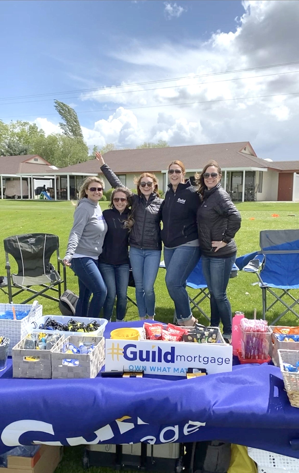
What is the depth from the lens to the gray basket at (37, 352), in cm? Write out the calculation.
Edges: (12, 377), (63, 335)
Physical span across the view ≈ 32.5 cm
Span in the image = √((63 - 12)² + (377 - 335)²) = 66 px
Focal length ≈ 350 px
Depth = focal length · physical span / span in the image = 350 · 32.5 / 66 = 172.3 cm
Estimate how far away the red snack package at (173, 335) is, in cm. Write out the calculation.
Edges: (161, 335), (182, 337)
Physical span across the view ≈ 11.2 cm
Span in the image = √((182 - 161)² + (337 - 335)²) = 21 px
Depth = focal length · physical span / span in the image = 350 · 11.2 / 21 = 186.7 cm
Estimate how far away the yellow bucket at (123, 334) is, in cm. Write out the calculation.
Edges: (110, 333), (140, 334)
Physical span across the view ≈ 16.8 cm
Span in the image = √((140 - 110)² + (334 - 333)²) = 30 px
Depth = focal length · physical span / span in the image = 350 · 16.8 / 30 = 196.0 cm
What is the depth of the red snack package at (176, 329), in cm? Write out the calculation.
Edges: (166, 327), (185, 331)
Physical span across the view ≈ 11.2 cm
Span in the image = √((185 - 166)² + (331 - 327)²) = 19 px
Depth = focal length · physical span / span in the image = 350 · 11.2 / 19 = 206.3 cm
